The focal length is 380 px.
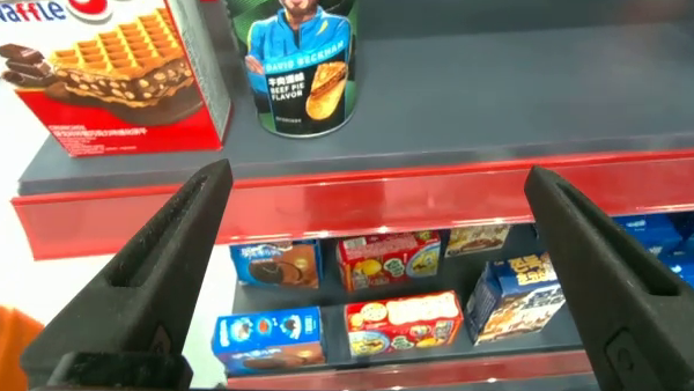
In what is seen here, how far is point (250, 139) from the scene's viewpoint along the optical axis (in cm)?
23.7

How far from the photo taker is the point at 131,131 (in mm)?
219

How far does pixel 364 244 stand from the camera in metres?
0.538

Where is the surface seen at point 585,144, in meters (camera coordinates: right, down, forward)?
(0.142, -0.031, 0.223)

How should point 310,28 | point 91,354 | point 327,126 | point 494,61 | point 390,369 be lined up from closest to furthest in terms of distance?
point 91,354
point 310,28
point 327,126
point 494,61
point 390,369

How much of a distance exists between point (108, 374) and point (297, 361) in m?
0.487

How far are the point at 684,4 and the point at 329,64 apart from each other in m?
0.354

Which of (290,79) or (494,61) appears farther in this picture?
(494,61)

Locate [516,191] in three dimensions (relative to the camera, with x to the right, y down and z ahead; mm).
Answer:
(102, -2, 228)

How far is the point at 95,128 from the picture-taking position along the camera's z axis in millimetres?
217

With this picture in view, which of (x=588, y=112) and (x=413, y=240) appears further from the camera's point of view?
(x=413, y=240)

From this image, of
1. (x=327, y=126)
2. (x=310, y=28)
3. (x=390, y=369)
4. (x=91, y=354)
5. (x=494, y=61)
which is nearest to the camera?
(x=91, y=354)

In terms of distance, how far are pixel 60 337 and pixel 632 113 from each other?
0.981 feet

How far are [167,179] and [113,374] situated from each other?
0.180m

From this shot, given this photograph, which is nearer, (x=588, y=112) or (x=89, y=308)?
(x=89, y=308)

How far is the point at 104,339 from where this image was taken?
0.067 meters

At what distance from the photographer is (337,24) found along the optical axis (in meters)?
0.193

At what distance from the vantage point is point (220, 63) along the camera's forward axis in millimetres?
286

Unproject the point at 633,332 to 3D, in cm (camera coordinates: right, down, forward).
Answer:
(5.9, 2.8, 7.7)

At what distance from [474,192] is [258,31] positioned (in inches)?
5.95

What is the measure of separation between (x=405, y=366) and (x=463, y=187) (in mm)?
391

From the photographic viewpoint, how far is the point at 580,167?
22.4cm

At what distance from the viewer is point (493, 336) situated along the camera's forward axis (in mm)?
521
